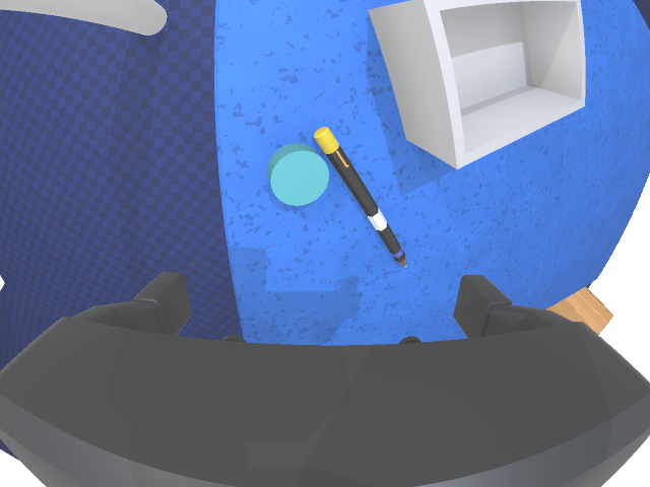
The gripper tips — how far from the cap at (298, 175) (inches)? 3.1 inches.
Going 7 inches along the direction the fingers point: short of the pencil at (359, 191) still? No.
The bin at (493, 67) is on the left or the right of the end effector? Right.
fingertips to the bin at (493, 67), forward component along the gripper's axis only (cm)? 10.0 centimetres.
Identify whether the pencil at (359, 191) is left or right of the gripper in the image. Right.
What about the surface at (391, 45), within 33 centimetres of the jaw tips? Yes.
